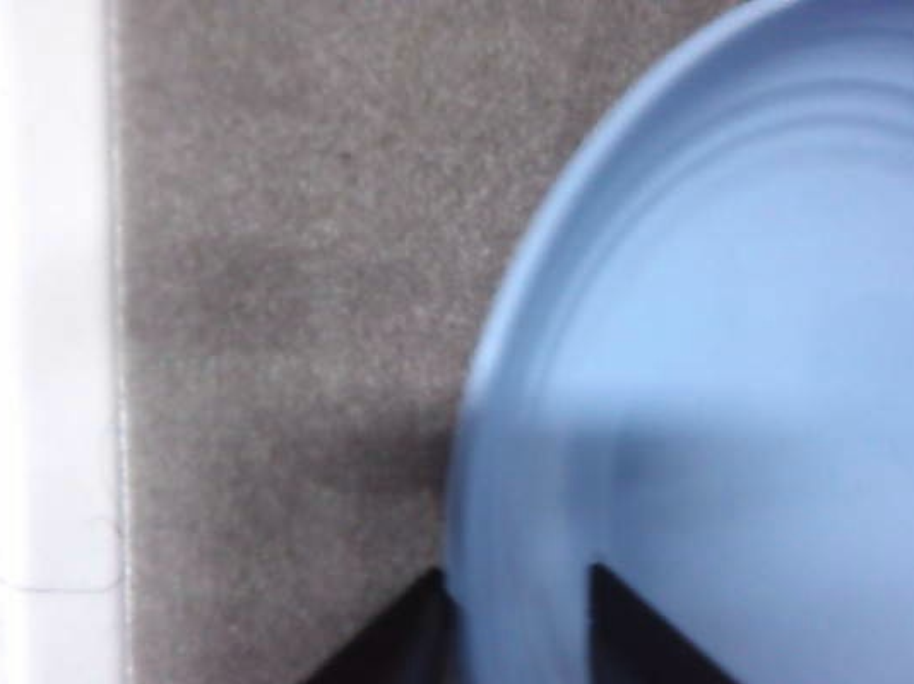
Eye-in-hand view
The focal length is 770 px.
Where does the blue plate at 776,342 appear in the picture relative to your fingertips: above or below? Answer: above
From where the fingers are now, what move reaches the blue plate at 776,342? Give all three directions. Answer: right 4.5 cm, up 3.4 cm, forward 2.6 cm
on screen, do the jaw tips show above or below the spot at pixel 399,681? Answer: above
